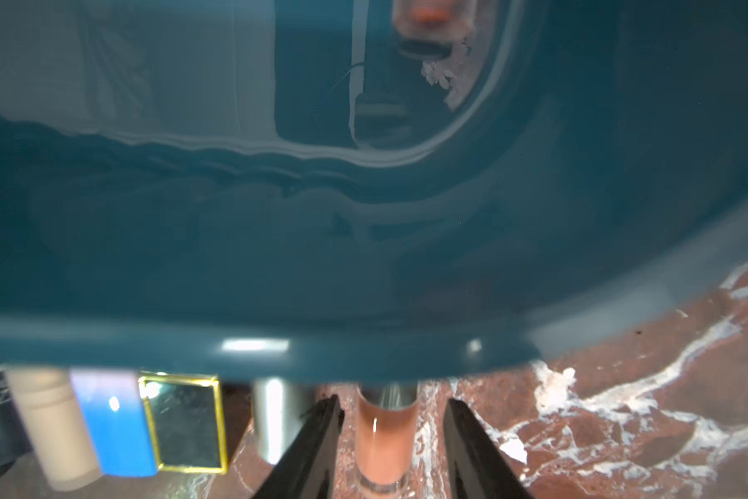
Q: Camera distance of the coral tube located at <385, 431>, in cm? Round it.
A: 9
